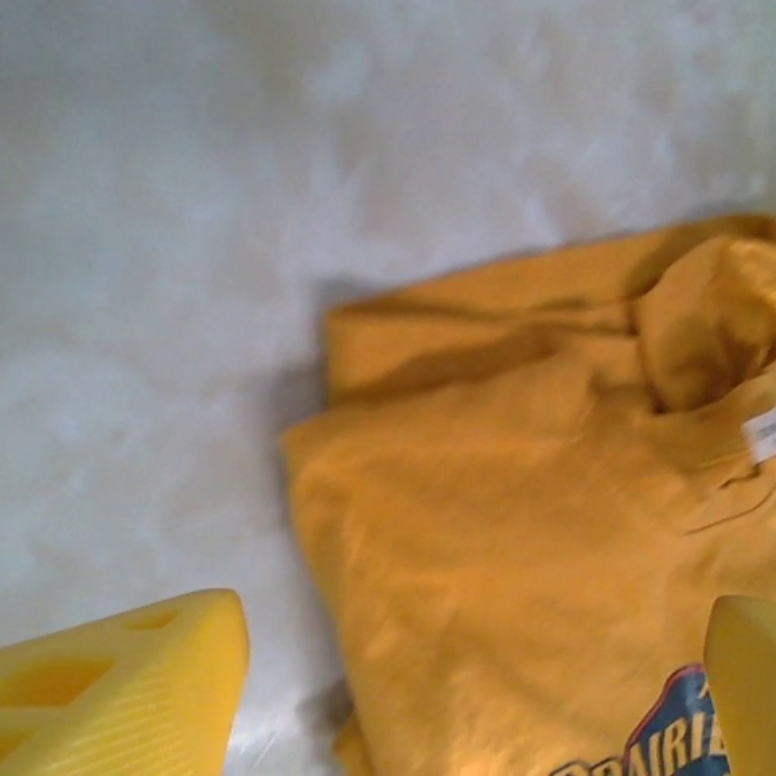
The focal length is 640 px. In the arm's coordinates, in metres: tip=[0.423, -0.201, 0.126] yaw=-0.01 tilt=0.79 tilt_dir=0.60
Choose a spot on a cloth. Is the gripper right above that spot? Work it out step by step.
Cloth: at (544, 468)
Spot straight below the gripper: (229, 502)
Offset right in the image ≈ 0.095 m
Offset up in the image ≈ 0.005 m
Image right, in the arm's axes = (cos(yaw), sin(yaw)) = (cos(-0.01), sin(-0.01)) = (1.000, -0.010)
Image up, in the arm's axes = (-sin(yaw), cos(yaw)) = (0.010, 1.000)
Move = offset right · image right + offset up · image up = 0.095 · (1.000, -0.010) + 0.005 · (0.010, 1.000) = (0.095, 0.004) m
Goal = tip + move = (0.423, -0.201) + (0.095, 0.004) = (0.518, -0.197) m
Length of the move = √(0.095² + 0.004²) = 0.095 m
Lined up (within 0.02 m)? 0.095 ≥ 0.02, so no
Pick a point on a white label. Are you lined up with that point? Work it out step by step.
White label: at (767, 432)
Spot straight below the gripper: (229, 502)
Offset right in the image ≈ 0.190 m
Offset up in the image ≈ 0.014 m
Image right, in the arm's axes = (cos(yaw), sin(yaw)) = (cos(-0.01), sin(-0.01)) = (1.000, -0.010)
Image up, in the arm's axes = (-sin(yaw), cos(yaw)) = (0.010, 1.000)
Move = offset right · image right + offset up · image up = 0.190 · (1.000, -0.010) + 0.014 · (0.010, 1.000) = (0.190, 0.012) m
Goal = tip + move = (0.423, -0.201) + (0.190, 0.012) = (0.613, -0.189) m
Length of the move = √(0.190² + 0.012²) = 0.190 m
Lined up (within 0.02 m)? 0.190 ≥ 0.02, so no
